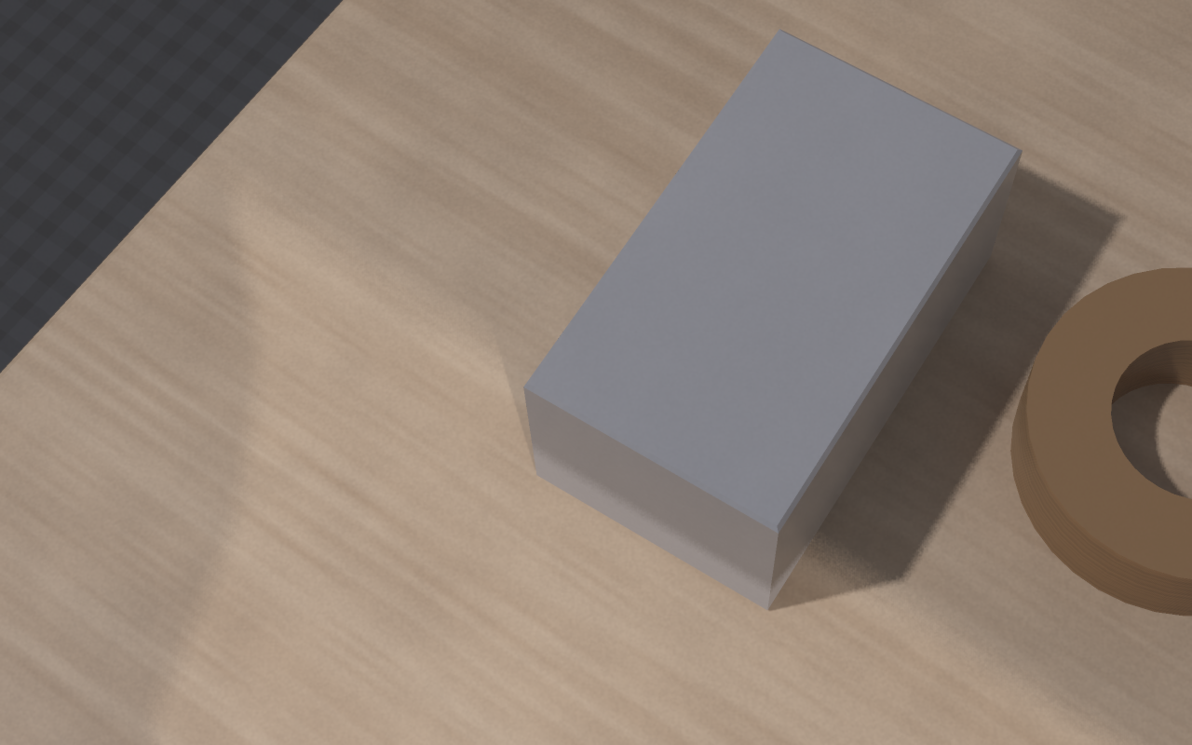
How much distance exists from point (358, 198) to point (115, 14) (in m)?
1.045

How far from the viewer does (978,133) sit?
37.0cm

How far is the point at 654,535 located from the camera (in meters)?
0.378

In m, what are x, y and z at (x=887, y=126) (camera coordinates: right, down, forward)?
(0.053, -0.045, 0.372)

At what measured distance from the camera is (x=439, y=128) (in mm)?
424

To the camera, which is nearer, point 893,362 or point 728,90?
point 893,362

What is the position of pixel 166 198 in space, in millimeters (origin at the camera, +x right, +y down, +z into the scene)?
(-89, -36, 418)

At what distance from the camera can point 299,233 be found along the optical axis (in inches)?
16.29

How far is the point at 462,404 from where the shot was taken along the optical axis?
1.300ft

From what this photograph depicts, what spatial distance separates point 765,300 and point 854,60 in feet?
0.300

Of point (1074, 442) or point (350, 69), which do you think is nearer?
point (1074, 442)

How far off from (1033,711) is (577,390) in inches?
4.01

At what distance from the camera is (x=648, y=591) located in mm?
379

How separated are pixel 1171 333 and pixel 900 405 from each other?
5.3 centimetres

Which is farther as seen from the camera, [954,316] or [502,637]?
[954,316]

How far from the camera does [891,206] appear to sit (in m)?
0.365

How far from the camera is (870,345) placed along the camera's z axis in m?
0.353
